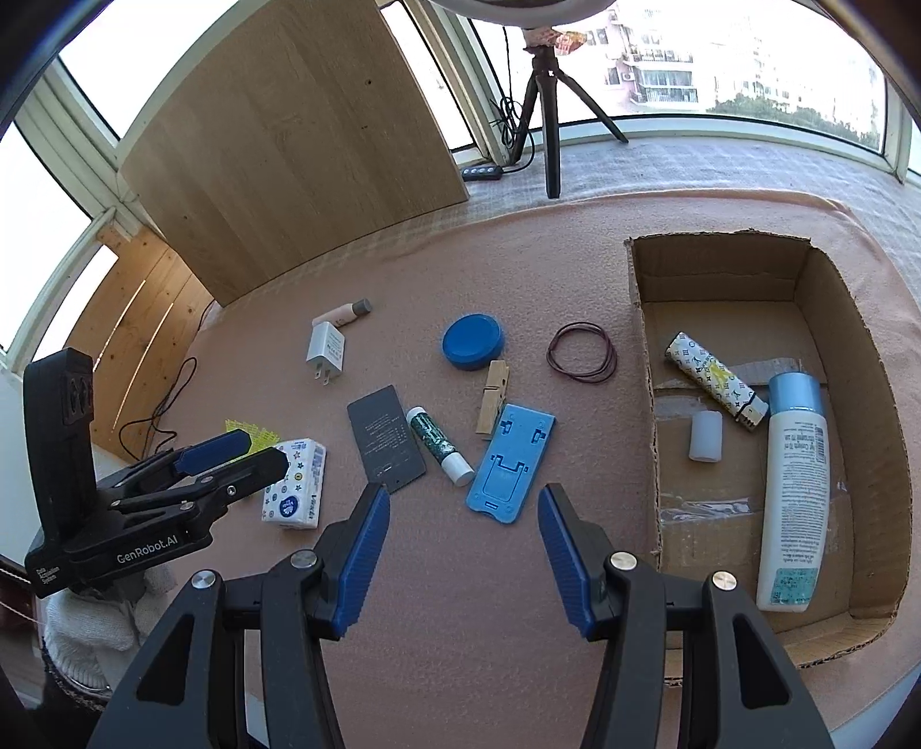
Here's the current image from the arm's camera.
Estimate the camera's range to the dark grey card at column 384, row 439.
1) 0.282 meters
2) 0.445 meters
1
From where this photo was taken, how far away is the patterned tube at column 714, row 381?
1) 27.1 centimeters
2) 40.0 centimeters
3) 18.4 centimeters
3
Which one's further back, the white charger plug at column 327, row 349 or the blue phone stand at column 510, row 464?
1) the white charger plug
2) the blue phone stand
1
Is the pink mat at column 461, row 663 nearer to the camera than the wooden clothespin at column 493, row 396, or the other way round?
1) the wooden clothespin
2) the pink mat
2
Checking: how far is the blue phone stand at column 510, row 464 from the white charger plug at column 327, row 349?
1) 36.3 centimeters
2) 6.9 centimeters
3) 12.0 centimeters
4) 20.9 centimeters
4
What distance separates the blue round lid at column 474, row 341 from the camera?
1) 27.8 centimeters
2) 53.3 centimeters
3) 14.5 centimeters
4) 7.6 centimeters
1
